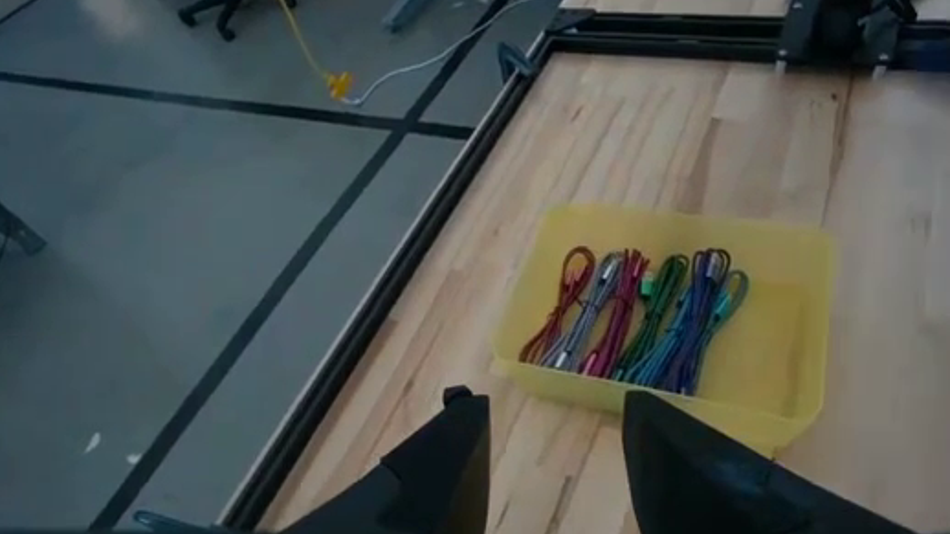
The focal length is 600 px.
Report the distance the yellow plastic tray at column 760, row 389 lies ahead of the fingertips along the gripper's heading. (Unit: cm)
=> 35.6
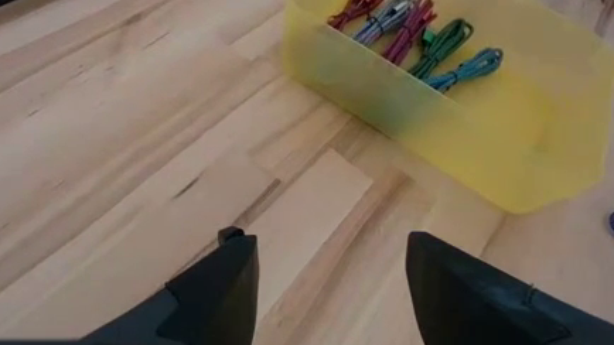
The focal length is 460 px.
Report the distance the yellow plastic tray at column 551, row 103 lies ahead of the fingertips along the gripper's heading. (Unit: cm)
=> 33.9
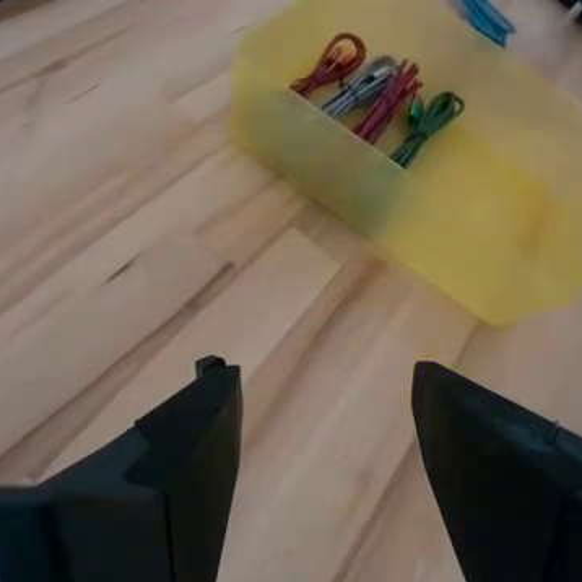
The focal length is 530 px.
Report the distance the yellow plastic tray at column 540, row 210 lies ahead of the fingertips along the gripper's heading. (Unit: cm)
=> 33.7
